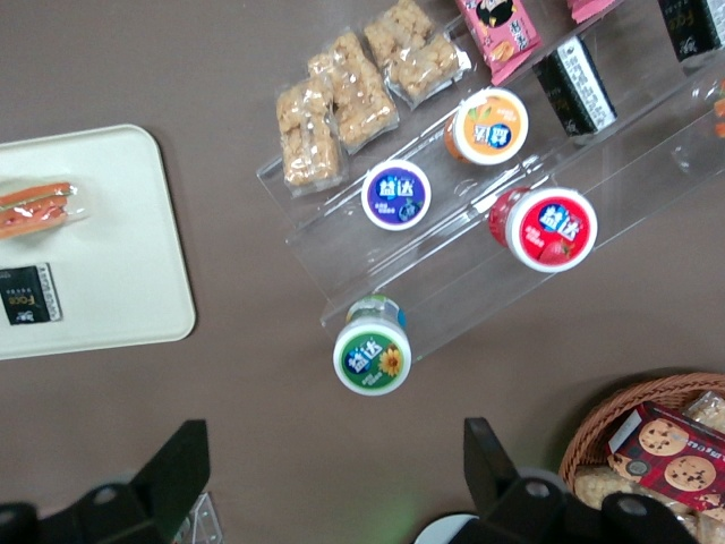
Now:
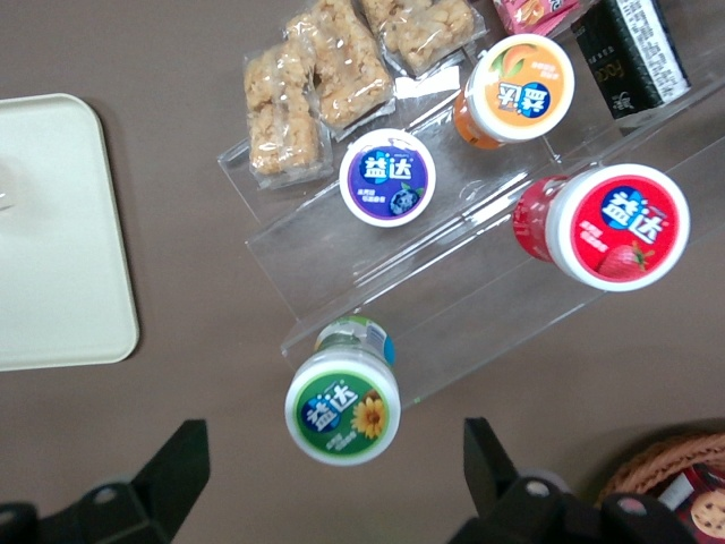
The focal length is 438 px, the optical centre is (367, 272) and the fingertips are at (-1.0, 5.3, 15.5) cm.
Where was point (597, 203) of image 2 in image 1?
[536, 215]
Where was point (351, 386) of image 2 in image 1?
[378, 341]
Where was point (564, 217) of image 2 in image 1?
[515, 225]
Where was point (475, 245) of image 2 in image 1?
[462, 240]
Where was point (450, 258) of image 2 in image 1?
[444, 250]
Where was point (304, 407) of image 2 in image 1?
[346, 356]
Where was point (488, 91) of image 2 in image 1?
[466, 130]
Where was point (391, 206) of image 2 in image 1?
[399, 215]
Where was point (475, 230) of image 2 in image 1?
[462, 228]
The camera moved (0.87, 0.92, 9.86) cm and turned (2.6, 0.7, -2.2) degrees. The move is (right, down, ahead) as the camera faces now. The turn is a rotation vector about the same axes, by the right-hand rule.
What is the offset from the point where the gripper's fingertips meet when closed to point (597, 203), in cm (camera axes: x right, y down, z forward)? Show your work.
Match in image 1: (536, 215)
Lens distortion: small
Without the rotation = (536, 215) rotated by (-2.6, -0.7, 2.2) degrees = (531, 242)
Parallax in x = 531 - 597 = -66 px
Pixels from centre = 531 - 367 = 164 px
Depth = (focal length * move right - pixels from centre * move ahead) / parallax = (438 * 0.87 - 164 * 9.86) / (-66) = (381.06 - 1617.04) / (-66) = -1235.98 / (-66) = 18.7 cm
Right of the camera = (x - centre x) * depth / focal length = (597 - 367) * 18.7 / 438 = 9.8 cm
Down from the camera = (y - centre y) * depth / focal length = (203 - 272) * 18.7 / 438 = -2.9 cm
Offset = (right, down, depth) - fingertips = (9.8, -2.9, 18.7) - (-1.0, 5.3, 15.5) = (10.8, -8.2, 3.2) cm
Between the fingers? no
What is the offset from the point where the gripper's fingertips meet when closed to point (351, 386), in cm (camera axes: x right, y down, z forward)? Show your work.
Match in image 1: (378, 341)
Lens distortion: small
Without the rotation = (378, 341) rotated by (-2.6, -0.7, 2.2) degrees = (370, 362)
Parallax in y = 362 - 386 = -24 px
Pixels from centre = 362 - 272 = 90 px
Depth = (focal length * move down - pixels from centre * move ahead) / parallax = (438 * 0.92 - 90 * 9.86) / (-24) = (402.96 - 887.4) / (-24) = -484.44 / (-24) = 20.2 cm
Right of the camera = (x - centre x) * depth / focal length = (351 - 367) * 20.2 / 438 = -0.7 cm
Down from the camera = (y - centre y) * depth / focal length = (386 - 272) * 20.2 / 438 = 5.3 cm
Offset = (right, down, depth) - fingertips = (-0.7, 5.3, 20.2) - (-1.0, 5.3, 15.5) = (0.3, 0.0, 4.7) cm
Between the fingers? no
